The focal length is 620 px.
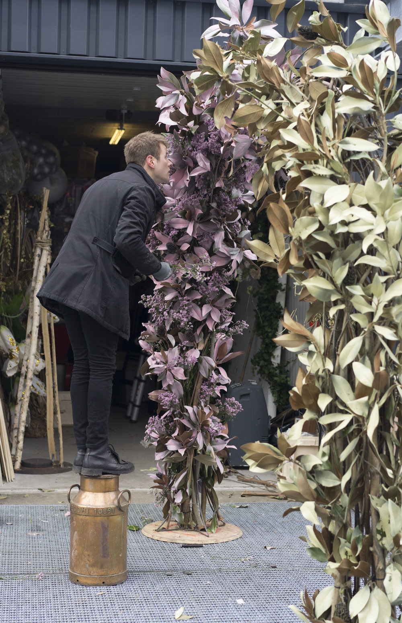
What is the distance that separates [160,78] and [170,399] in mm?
1574

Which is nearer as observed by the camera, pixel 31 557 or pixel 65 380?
pixel 31 557

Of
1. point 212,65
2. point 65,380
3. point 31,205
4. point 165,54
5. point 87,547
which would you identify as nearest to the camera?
point 212,65

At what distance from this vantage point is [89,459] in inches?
104

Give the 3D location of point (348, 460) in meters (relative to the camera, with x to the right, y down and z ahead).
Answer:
(0.34, 0.34, 1.42)

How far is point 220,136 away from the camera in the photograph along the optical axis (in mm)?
3016

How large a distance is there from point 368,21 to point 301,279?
2.01 ft

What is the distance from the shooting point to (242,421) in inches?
208

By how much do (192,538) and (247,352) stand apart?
333cm

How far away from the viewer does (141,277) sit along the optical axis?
3.07m

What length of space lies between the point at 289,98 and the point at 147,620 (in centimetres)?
184

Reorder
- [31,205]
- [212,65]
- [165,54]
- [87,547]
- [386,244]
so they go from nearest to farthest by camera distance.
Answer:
[386,244], [212,65], [87,547], [165,54], [31,205]

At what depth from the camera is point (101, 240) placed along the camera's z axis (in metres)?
2.70

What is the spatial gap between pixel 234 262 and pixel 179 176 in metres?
0.51

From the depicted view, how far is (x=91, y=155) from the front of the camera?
7742mm

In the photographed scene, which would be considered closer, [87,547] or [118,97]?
[87,547]

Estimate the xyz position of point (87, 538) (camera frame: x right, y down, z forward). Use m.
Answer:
(-0.47, 0.94, 2.57)

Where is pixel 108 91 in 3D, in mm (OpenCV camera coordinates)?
(-831, -1975, 5562)

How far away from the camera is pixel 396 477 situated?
1.34 metres

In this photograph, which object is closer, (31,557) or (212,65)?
(212,65)

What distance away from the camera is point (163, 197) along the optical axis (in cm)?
293

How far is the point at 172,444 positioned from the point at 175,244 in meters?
1.02

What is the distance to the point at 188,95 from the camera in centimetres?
298
